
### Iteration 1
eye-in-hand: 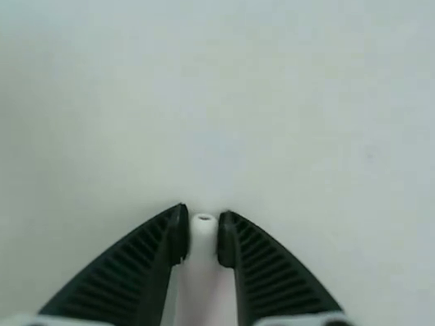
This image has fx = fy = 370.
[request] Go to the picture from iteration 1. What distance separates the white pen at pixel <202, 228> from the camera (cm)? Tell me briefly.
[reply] Approximately 13.2 cm.
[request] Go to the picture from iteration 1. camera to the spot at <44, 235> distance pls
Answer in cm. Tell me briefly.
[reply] 15.0 cm or so.

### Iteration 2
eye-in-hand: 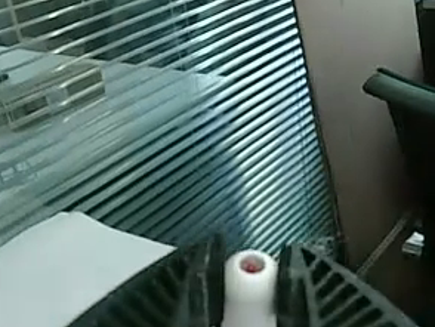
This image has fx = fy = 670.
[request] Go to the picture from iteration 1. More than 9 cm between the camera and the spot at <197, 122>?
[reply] yes
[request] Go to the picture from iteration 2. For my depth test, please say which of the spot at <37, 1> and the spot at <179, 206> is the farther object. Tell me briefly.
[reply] The spot at <179, 206> is further.
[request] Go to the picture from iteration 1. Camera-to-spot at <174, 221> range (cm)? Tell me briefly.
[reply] Somewhere near 12.1 cm.
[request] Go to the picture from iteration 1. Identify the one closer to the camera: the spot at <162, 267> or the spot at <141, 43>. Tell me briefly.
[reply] That's the spot at <162, 267>.
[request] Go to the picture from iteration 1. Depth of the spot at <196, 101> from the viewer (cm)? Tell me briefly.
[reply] The camera is 13.8 cm from the spot at <196, 101>.
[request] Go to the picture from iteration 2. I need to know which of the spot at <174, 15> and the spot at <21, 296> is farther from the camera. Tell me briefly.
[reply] The spot at <174, 15> is further.
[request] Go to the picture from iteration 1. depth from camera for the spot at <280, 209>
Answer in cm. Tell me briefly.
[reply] Maybe 14.4 cm.
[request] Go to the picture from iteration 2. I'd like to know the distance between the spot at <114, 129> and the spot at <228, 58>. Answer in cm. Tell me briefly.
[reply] That's roughly 27.9 cm.
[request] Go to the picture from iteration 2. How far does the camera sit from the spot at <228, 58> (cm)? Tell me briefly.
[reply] 117.3 cm.
